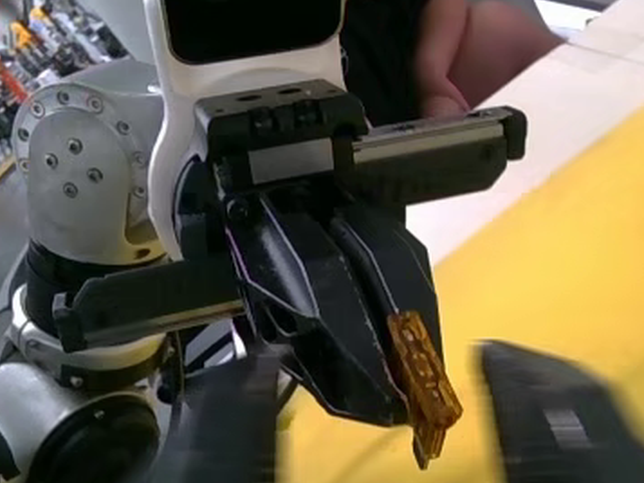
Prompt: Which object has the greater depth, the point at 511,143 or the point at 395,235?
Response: point at 511,143

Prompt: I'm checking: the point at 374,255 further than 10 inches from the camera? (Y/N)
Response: N.

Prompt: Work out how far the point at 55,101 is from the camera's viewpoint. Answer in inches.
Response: 10.0

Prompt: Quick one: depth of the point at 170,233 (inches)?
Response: 7.4

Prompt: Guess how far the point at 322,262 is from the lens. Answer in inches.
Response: 4.8

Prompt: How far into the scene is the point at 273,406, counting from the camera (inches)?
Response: 3.2

